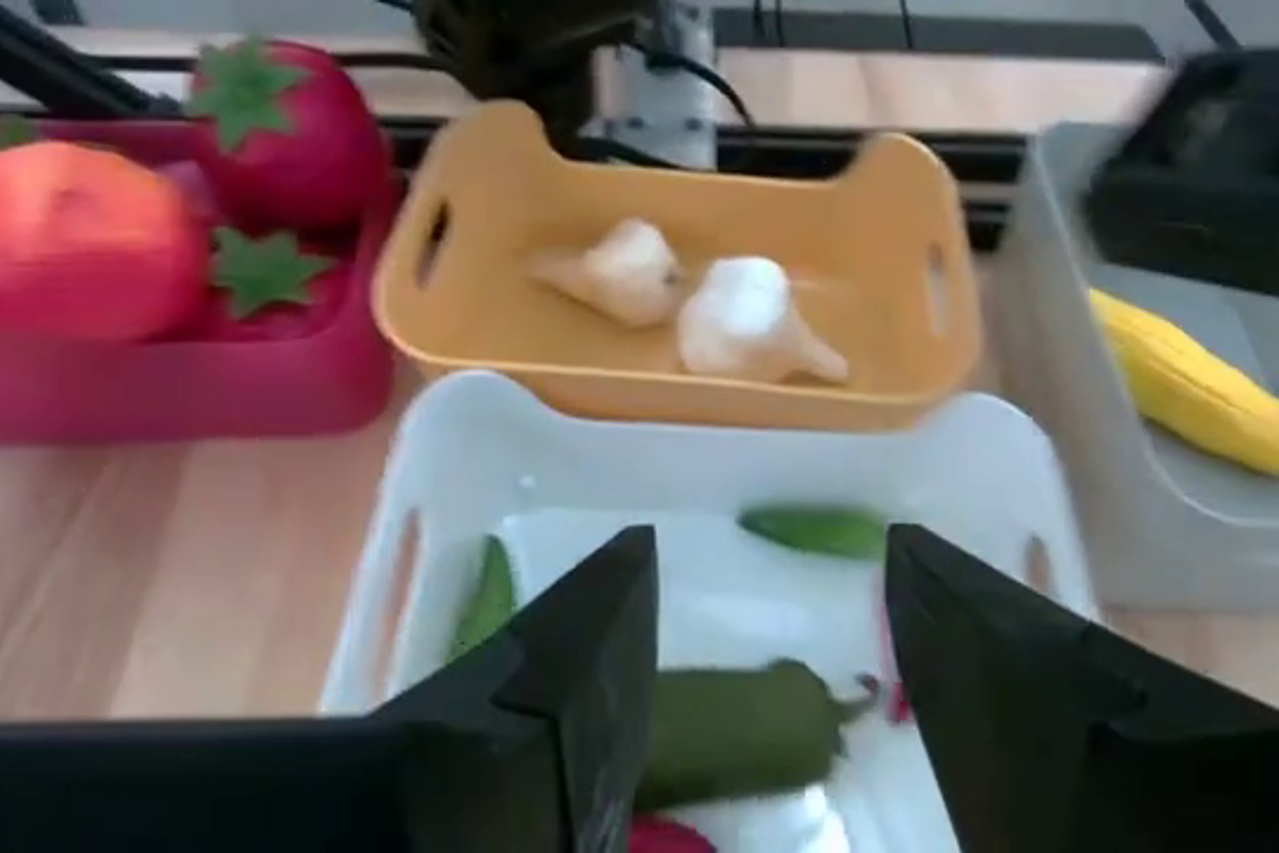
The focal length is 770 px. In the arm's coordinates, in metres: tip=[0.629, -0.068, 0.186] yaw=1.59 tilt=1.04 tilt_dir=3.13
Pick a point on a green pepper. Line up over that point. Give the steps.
Green pepper: at (740, 726)
Spot straight below the gripper: (708, 829)
Offset right in the picture ≈ 0.007 m
Offset up in the picture ≈ 0.022 m
Picture right, in the arm's axes = (cos(yaw), sin(yaw)) = (cos(1.59), sin(1.59)) = (-0.019, 1.000)
Picture up, in the arm's axes = (-sin(yaw), cos(yaw)) = (-1.000, -0.019)
Move = offset right × picture right + offset up × picture up = 0.007 × (-0.019, 1.000) + 0.022 × (-1.000, -0.019) = (-0.022, 0.007) m
Target = tip + move = (0.629, -0.068) + (-0.022, 0.007) = (0.607, -0.061) m
Length of the move = √((-0.022)² + 0.007²) = 0.023 m
Lined up already (within 0.02 m)? 0.023 ≥ 0.02, so no
